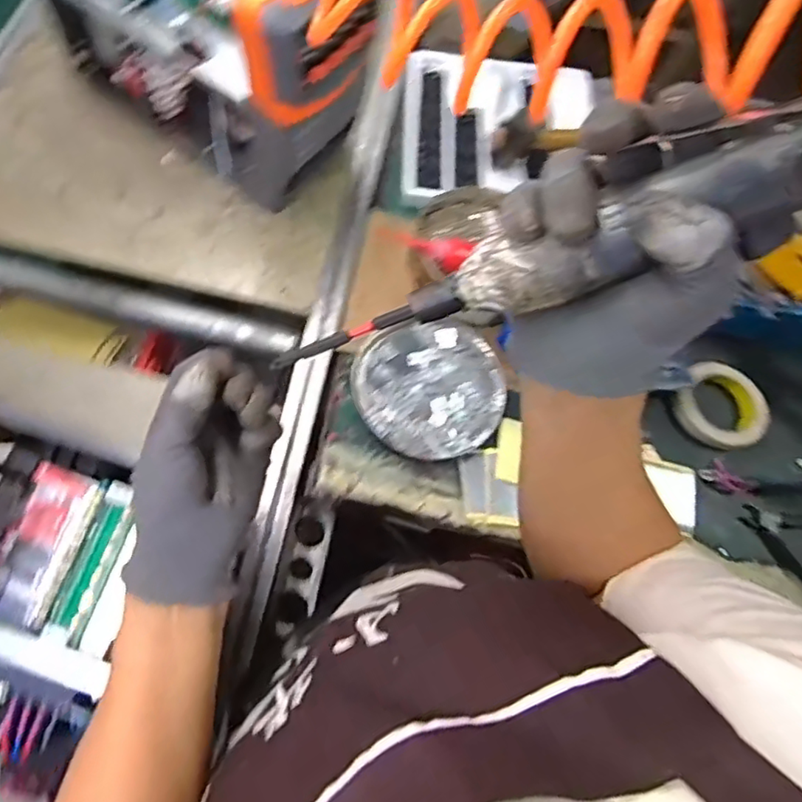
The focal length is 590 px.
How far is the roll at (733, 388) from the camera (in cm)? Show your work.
Endpoints: (671, 408), (770, 408)
Real size ≈ 13.0 cm
Apparent size = 770 - 671 = 99 px
Depth = focal length · real size / apparent size = 590 · 13.0 / 99 = 77.5 cm
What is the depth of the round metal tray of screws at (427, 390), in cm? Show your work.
Endpoints: (349, 389), (507, 389)
Real size ≈ 20.3 cm
Apparent size = 507 - 349 = 158 px
Depth = focal length · real size / apparent size = 590 · 20.3 / 158 = 75.8 cm
